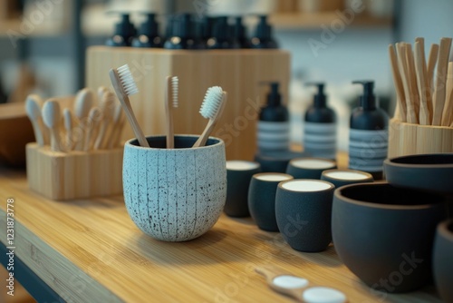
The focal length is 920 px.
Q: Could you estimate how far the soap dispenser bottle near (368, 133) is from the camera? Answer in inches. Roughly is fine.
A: Approximately 47 in
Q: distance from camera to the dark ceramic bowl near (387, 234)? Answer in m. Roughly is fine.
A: Approximately 0.89 m
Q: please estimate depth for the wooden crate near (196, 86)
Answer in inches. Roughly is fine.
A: Approximately 52 in
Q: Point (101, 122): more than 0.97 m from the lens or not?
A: Yes
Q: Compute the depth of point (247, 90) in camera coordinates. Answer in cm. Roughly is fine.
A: Approximately 140 cm
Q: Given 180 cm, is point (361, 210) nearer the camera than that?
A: Yes
